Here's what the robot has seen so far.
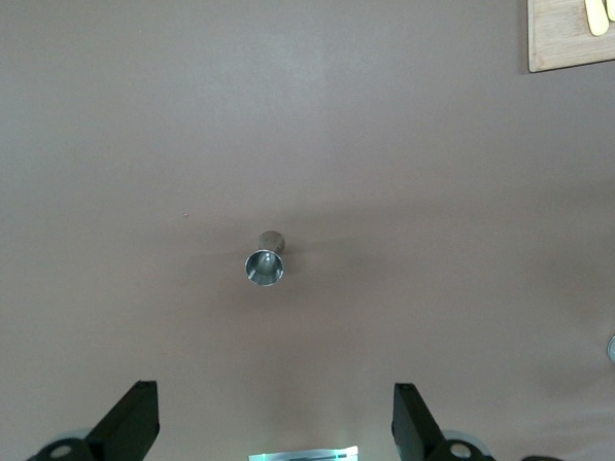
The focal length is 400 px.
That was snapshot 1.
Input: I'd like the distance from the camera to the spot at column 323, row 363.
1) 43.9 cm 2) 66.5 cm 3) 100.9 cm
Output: 2
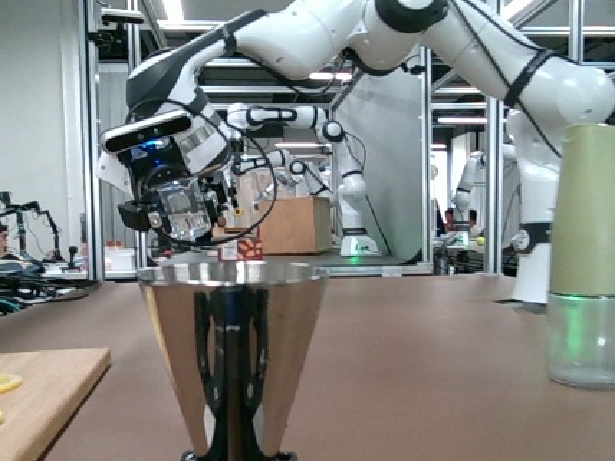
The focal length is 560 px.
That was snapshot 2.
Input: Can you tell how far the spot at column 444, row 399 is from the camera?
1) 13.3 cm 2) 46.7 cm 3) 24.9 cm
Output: 2
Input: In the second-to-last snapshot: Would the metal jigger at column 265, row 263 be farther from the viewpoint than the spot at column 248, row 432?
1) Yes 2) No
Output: 2
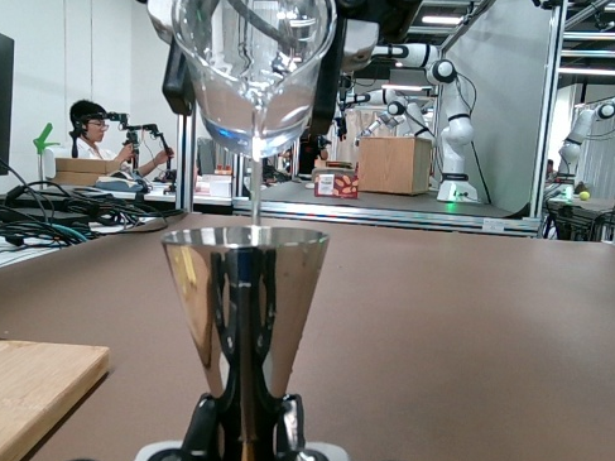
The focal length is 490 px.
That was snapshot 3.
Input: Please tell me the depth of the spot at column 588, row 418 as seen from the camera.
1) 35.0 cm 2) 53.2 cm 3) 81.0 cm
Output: 1
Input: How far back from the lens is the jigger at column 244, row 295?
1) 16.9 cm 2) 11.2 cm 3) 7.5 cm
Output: 2
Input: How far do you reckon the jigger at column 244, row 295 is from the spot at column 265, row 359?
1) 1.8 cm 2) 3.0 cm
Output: 1
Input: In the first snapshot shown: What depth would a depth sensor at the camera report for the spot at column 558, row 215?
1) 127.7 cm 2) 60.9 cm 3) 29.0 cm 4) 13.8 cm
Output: 2
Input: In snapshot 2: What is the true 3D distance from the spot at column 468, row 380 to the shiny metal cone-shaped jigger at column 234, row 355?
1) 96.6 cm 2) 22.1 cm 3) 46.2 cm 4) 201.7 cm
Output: 3
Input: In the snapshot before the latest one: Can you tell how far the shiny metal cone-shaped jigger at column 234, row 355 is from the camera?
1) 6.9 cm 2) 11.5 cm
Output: 2
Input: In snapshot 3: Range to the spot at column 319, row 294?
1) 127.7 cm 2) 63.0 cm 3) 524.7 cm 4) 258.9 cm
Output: 2
